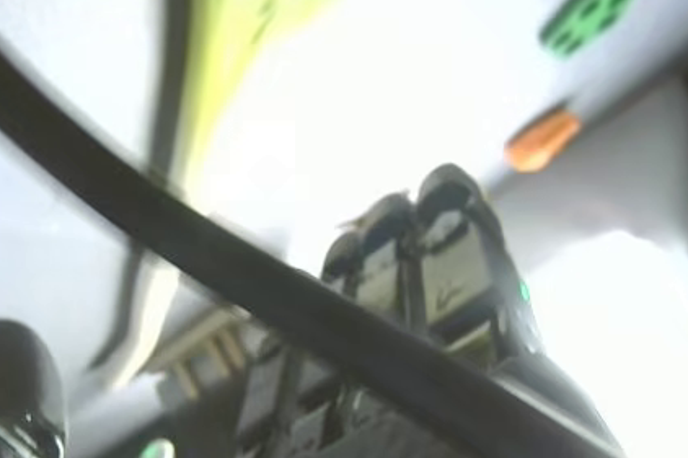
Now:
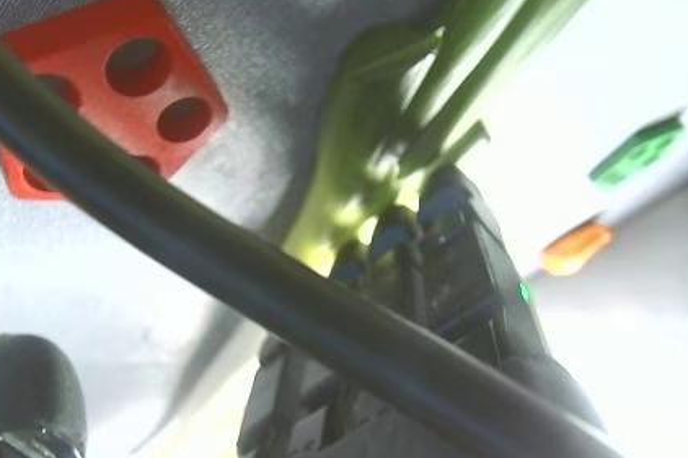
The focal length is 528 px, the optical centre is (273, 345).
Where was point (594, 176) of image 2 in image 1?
[543, 38]
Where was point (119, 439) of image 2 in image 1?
[73, 342]
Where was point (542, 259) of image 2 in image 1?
[506, 154]
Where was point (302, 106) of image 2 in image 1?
out of view
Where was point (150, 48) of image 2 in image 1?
out of view
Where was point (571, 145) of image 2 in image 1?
out of view
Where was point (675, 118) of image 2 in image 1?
out of view
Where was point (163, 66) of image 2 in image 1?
out of view
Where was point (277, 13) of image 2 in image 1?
out of view
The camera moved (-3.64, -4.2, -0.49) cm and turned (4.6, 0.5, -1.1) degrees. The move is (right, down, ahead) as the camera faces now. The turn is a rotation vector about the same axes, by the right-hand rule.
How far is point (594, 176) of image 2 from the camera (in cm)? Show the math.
Same point in image 1: (543, 38)
Lens distortion: small
With the camera's turn undone = (543, 38) rotated by (-4.6, -0.5, 1.1) degrees = (531, 98)
Shift in y = 98 - 176 = -78 px
Pixels from centre = 98 - 345 = -247 px
Depth = (focal length * move down - pixels from centre * move ahead) / shift = (528 * (-4.2) - (-247) * (-0.49)) / (-78) = (-2217.6 - 121.03) / (-78) = -2338.63 / (-78) = 30.0 cm
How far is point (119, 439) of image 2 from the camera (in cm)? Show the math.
Same point in image 1: (73, 342)
Lens distortion: small
With the camera's turn undone = (73, 342) rotated by (-4.6, -0.5, 1.1) degrees = (67, 381)
Shift in y = 381 - 439 = -58 px
Pixels from centre = 381 - 345 = 36 px
Depth = (focal length * move down - pixels from centre * move ahead) / shift = (528 * (-4.2) - 36 * (-0.49)) / (-58) = (-2217.6 - (-17.64)) / (-58) = -2199.96 / (-58) = 37.9 cm
